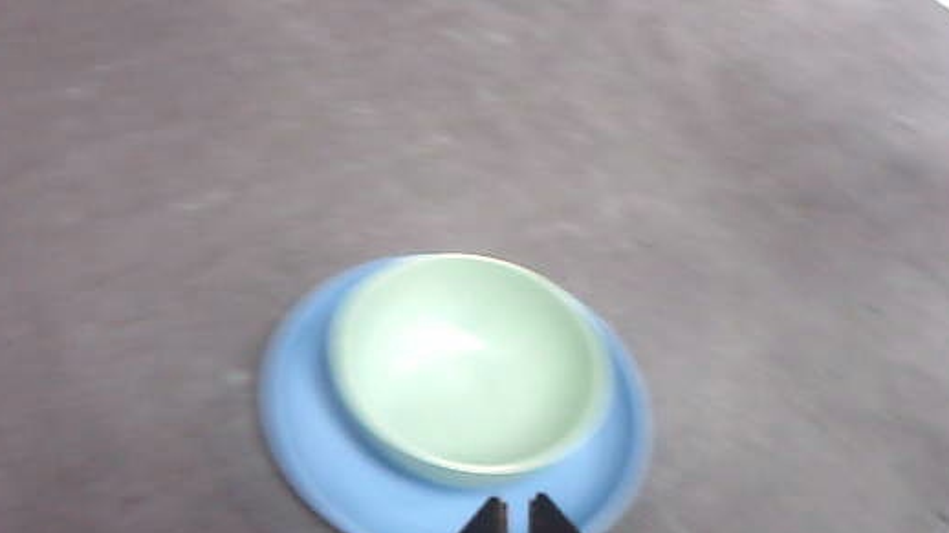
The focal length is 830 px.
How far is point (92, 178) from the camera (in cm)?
52.1
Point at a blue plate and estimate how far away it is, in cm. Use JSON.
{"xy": [385, 508], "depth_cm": 41.0}
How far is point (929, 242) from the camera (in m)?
0.656
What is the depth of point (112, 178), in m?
0.524
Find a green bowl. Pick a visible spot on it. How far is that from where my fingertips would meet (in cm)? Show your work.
Where the fingertips would meet: at (525, 521), depth ≈ 12.3 cm
Green bowl: at (471, 365), depth ≈ 47.7 cm
Forward = object depth − fingertip depth = 47.7 − 12.3 = 35.4 cm
Right of the fingertips ≈ -2.8 cm
Down from the fingertips ≈ -0.5 cm
Total distance = √(forward² + right² + down²) = √(35.4² + (-2.8)² + (-0.5)²) = 35.5 cm
